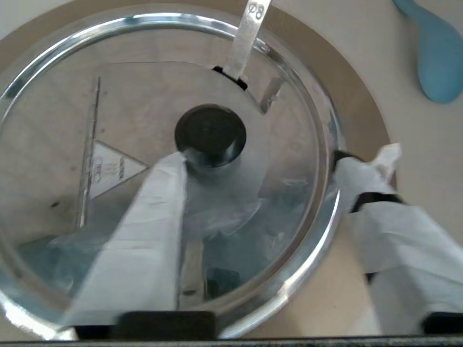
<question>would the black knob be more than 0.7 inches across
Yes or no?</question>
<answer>yes</answer>
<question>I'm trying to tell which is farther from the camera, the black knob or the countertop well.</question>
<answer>the countertop well</answer>
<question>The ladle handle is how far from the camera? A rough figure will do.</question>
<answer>around 8 inches</answer>
